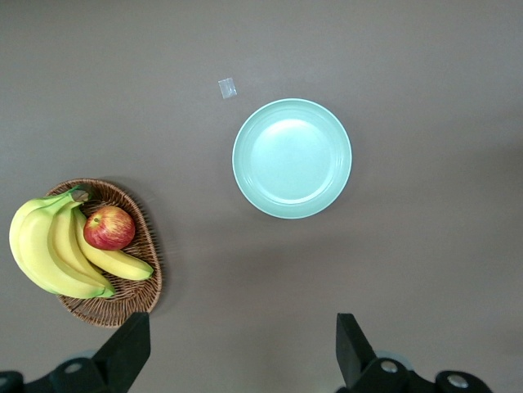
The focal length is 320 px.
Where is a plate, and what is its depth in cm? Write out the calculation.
Pixel: (291, 151)
Edge pixels: (292, 98), (292, 218)
Span in pixels = 218 − 98 = 120 px
True span ≈ 19.8 cm
Depth = focal length × true span / span in pixels = 320 × 19.8 / 120 = 52.8 cm
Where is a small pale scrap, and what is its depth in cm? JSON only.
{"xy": [227, 88], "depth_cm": 52.5}
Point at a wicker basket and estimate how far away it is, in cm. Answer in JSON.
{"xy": [133, 296], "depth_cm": 56.3}
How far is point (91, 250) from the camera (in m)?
0.514
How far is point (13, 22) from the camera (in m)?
0.514
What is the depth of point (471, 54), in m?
0.507
